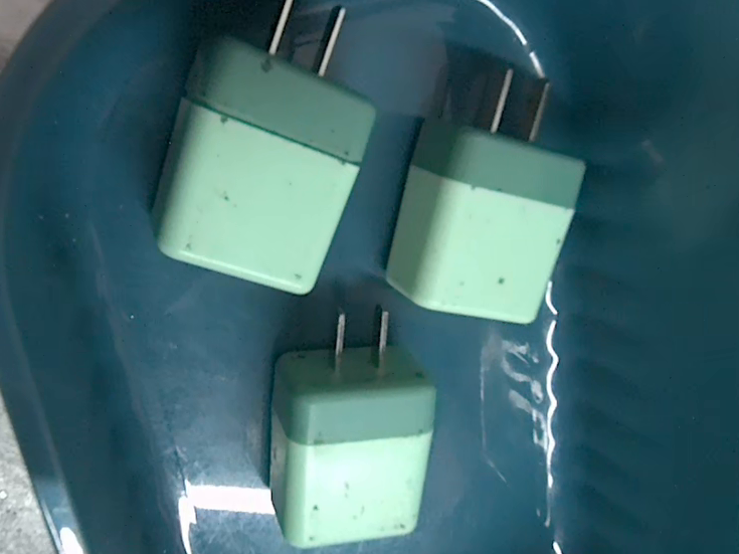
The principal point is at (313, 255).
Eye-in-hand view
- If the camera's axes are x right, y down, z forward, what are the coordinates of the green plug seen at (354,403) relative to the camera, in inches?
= (0.5, 1.2, 6.9)
